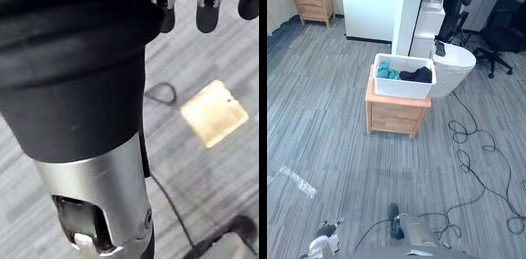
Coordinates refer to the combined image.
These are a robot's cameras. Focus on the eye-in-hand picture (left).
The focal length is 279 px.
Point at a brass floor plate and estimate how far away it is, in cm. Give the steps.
Position in the image: (216, 113)
Endpoints: (192, 129), (234, 98)
Size in pixels = sqrt((234 - 192)^2 + (129 - 98)^2) = 52 px
Actual size: about 11.4 cm
Distance = focal length * actual size / size in pixels = 279 * 11.4 / 52 = 61.2 cm
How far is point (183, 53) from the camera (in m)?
0.67
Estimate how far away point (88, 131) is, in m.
0.06
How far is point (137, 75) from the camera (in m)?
0.07
